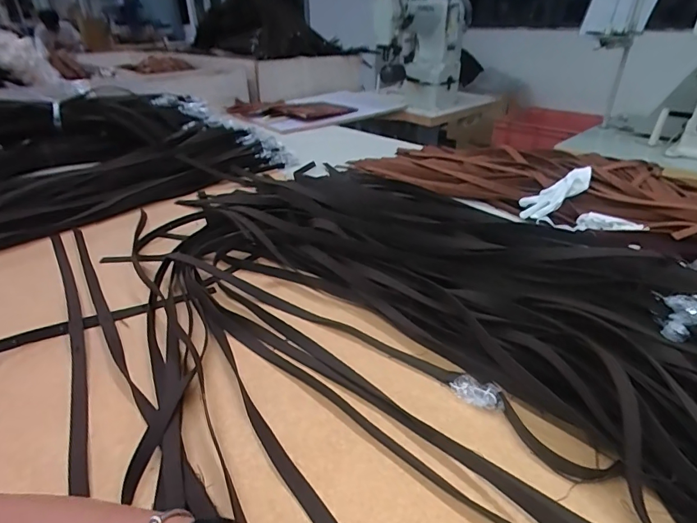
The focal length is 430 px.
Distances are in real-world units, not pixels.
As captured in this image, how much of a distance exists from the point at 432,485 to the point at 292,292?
33.9cm

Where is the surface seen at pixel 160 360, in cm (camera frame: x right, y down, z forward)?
(-22.5, 11.9, 51.3)

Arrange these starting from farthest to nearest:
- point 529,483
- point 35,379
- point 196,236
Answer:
point 196,236 → point 35,379 → point 529,483

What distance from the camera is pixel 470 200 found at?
0.913 m

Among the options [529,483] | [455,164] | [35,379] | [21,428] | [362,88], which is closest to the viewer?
[529,483]

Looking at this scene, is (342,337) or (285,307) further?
(285,307)

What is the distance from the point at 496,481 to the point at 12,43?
5.274 feet

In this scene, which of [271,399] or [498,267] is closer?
[271,399]

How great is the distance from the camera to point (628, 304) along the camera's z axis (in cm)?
47.3

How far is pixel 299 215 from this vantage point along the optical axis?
73.3cm

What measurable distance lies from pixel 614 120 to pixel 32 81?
76.36 inches

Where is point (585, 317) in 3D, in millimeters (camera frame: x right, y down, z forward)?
(256, 60, 463)

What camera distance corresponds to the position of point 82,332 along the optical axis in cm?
56.2

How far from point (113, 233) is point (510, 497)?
81.6 cm

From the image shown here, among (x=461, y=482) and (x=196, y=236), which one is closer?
(x=461, y=482)

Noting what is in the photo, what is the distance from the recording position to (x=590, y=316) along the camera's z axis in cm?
45.9

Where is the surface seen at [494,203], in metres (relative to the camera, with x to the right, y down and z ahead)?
(0.304, -0.120, 0.893)

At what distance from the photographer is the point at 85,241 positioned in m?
0.799

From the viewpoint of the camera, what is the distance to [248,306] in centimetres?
60.5

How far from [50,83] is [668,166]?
1.841m

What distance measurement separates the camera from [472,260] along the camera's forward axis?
565 mm

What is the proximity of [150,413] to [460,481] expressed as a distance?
30.6 cm

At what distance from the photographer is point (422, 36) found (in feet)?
5.453
